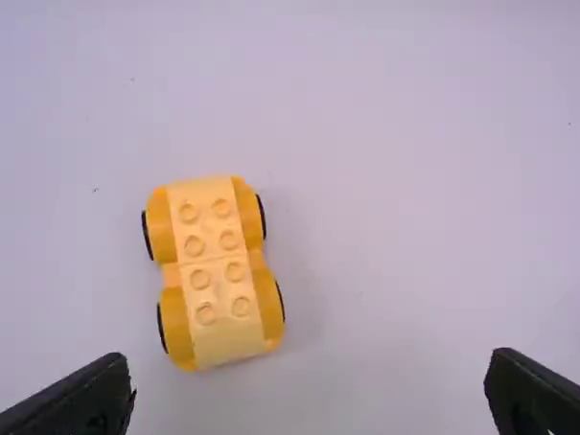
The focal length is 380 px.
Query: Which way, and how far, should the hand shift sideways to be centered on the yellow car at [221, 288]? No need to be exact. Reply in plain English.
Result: Lining my fingers up with the yellow car at [221, 288] takes a sideways move of 0.04 meters left.
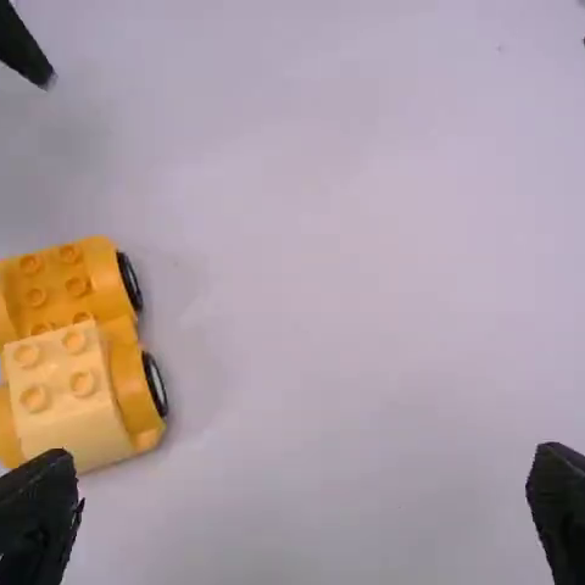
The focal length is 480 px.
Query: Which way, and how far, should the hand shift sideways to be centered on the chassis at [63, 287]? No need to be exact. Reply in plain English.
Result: Lining my fingers up with the chassis at [63, 287] takes a sideways move of 0.10 meters left.
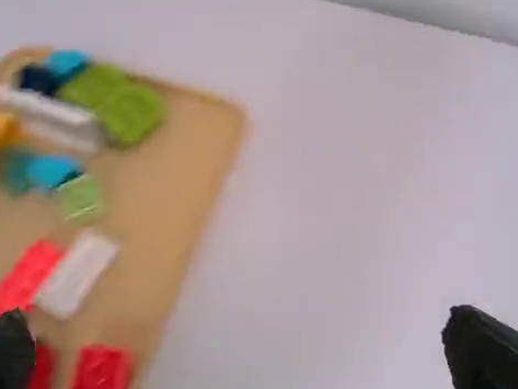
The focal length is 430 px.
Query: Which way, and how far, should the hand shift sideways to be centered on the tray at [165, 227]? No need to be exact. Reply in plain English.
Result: Lining my fingers up with the tray at [165, 227] takes a sideways move of 0.06 meters left.
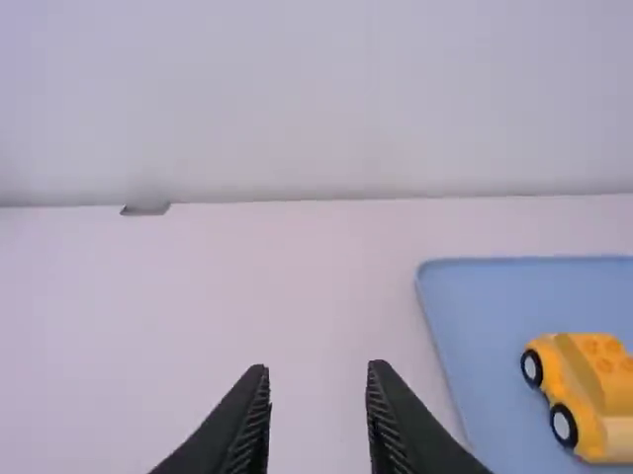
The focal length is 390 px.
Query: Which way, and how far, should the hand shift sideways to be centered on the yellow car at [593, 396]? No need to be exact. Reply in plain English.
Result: Lining my fingers up with the yellow car at [593, 396] takes a sideways move of 0.19 meters right.
